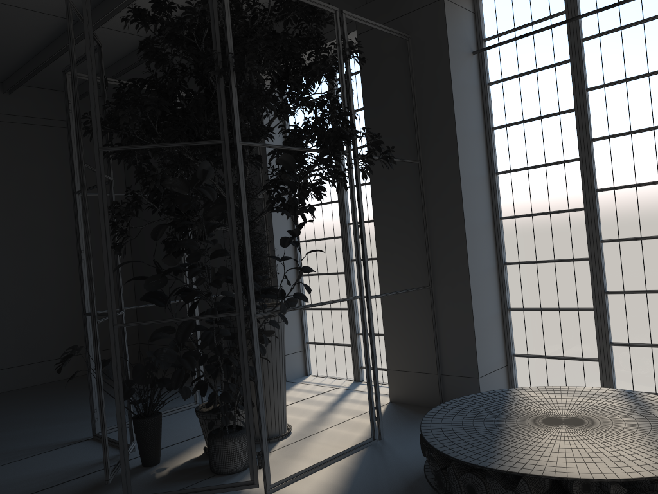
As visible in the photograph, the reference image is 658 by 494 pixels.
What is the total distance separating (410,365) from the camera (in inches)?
212

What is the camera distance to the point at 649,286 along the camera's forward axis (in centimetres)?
448

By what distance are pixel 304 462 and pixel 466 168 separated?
278 cm

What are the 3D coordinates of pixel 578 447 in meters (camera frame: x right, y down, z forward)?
(1.30, 1.04, 2.96)

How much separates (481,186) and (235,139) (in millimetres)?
2518

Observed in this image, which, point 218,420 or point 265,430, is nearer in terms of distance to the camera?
point 265,430

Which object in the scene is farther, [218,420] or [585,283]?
[585,283]

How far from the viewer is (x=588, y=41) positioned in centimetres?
469

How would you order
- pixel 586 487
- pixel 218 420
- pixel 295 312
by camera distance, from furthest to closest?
pixel 295 312, pixel 218 420, pixel 586 487

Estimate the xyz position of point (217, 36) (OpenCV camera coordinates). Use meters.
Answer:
(-0.71, -1.34, 3.63)

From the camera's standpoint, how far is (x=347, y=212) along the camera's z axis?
6.57m

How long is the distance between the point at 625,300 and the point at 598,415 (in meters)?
1.50

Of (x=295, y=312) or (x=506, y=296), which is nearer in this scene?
(x=506, y=296)

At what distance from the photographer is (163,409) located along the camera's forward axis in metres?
6.06

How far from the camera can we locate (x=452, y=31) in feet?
16.4

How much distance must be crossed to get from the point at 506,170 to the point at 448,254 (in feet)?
3.21

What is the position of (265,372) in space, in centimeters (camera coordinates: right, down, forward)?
(-52, 102, 466)

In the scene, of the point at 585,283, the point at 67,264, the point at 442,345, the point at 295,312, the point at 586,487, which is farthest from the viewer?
the point at 67,264

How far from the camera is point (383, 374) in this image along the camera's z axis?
634cm

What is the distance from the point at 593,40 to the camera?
4665 millimetres

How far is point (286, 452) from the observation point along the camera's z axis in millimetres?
4377

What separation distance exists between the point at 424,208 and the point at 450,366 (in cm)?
143

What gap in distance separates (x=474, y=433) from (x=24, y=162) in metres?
7.55
